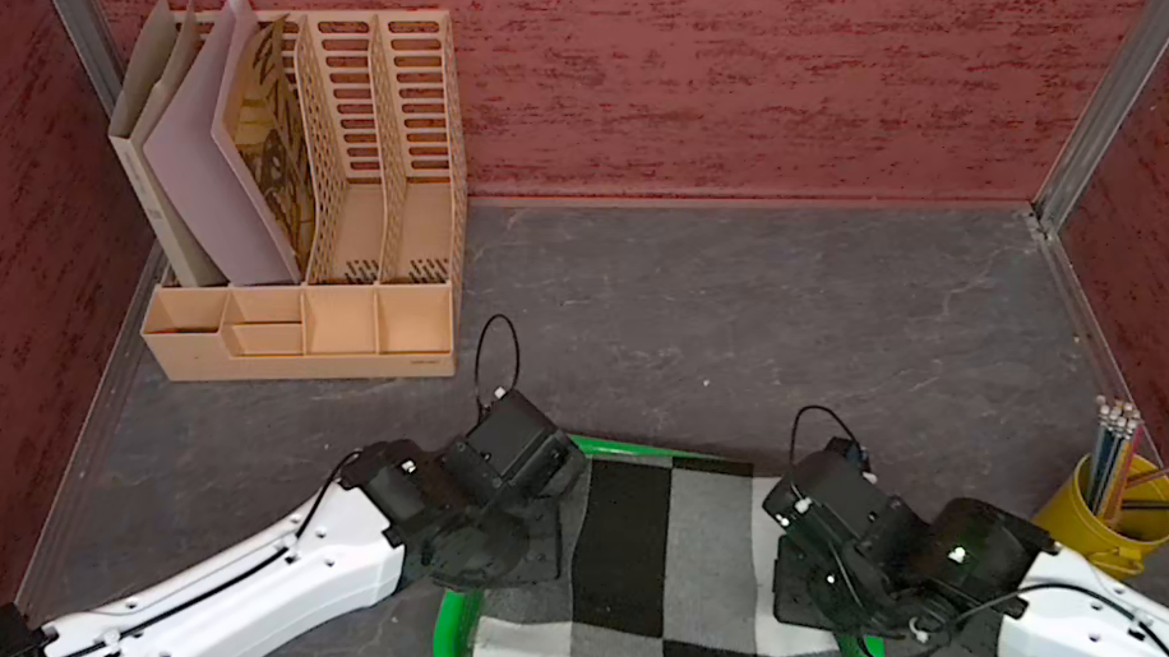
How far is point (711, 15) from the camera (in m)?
1.048
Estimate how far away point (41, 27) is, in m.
0.976
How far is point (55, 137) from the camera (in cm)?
100.4
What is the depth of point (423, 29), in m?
1.064
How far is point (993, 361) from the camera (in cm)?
107.2
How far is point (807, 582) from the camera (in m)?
0.705
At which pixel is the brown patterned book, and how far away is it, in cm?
(267, 116), 102.6 cm
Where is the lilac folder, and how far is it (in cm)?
(225, 226), 104.3 cm
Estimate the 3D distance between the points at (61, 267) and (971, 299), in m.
1.064
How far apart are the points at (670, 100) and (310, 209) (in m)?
0.456
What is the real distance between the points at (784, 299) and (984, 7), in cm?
40.0
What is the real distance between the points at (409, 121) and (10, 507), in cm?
60.8
